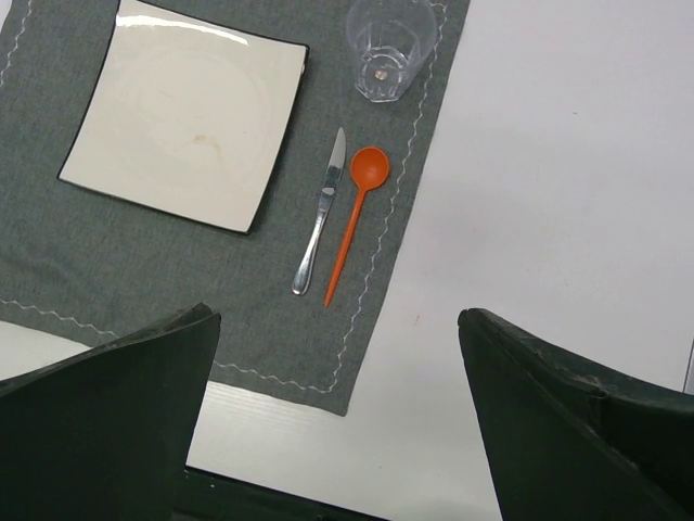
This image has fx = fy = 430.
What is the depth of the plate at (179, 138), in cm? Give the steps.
Real span ≈ 21.3 cm
Edge pixels: (155, 208), (212, 23)
Span in pixels = sqrt((212 - 155)^2 + (208 - 23)^2) = 194 px
Distance from the camera = focal length * real span / span in pixels = 430 * 21.3 / 194 = 47.2 cm
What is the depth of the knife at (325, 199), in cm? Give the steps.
Real span ≈ 18.0 cm
Edge pixels: (297, 294), (344, 136)
Span in pixels = sqrt((344 - 297)^2 + (294 - 136)^2) = 165 px
Distance from the camera = focal length * real span / span in pixels = 430 * 18.0 / 165 = 46.9 cm
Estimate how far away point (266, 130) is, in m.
0.455
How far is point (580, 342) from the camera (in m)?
0.460
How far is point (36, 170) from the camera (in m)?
0.461
